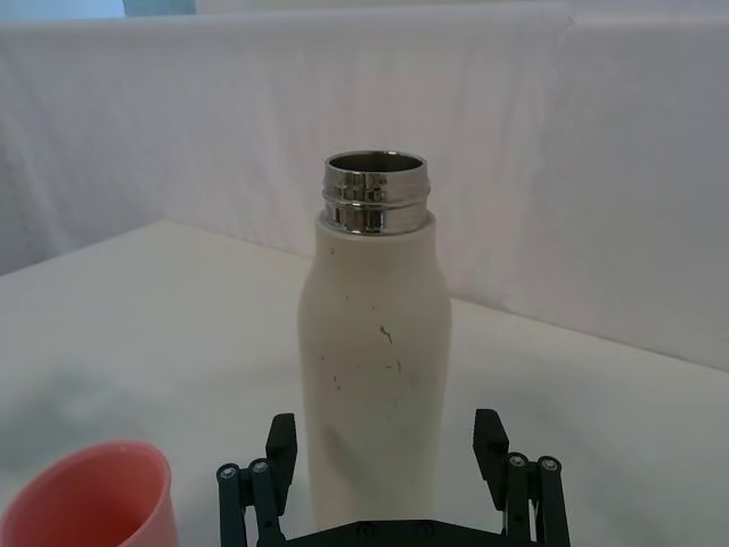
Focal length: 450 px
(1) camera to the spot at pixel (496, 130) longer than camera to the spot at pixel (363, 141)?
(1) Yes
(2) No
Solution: (2) No
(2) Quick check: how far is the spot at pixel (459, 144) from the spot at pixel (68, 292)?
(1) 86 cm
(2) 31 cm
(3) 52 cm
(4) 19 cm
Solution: (3) 52 cm
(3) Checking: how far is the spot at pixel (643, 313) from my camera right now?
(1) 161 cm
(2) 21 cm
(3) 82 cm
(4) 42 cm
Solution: (4) 42 cm
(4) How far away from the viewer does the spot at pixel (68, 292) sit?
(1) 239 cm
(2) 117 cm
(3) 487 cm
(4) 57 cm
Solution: (4) 57 cm
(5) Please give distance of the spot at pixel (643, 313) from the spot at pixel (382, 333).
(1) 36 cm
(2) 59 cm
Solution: (1) 36 cm
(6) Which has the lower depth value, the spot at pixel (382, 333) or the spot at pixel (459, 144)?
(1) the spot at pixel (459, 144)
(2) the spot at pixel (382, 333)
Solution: (2) the spot at pixel (382, 333)
